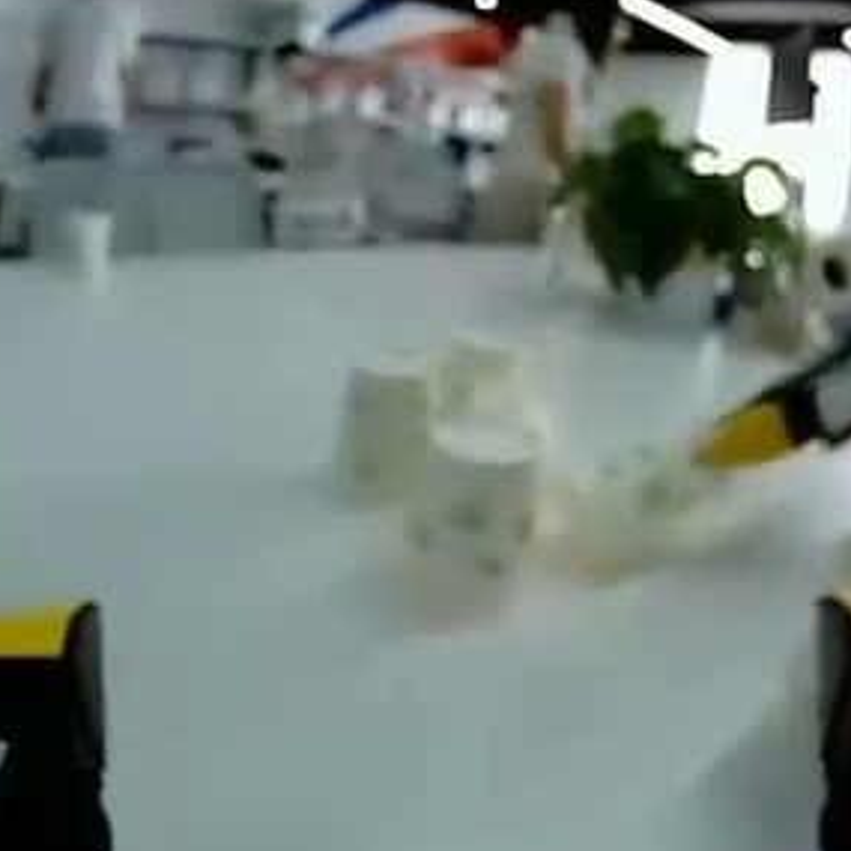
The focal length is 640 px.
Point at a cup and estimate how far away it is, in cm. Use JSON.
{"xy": [476, 515], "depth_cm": 26.9}
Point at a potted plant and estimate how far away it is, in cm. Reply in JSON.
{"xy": [667, 213], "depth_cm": 79.7}
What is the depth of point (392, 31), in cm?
534.1
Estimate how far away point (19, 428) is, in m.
0.379
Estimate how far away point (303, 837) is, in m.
0.153
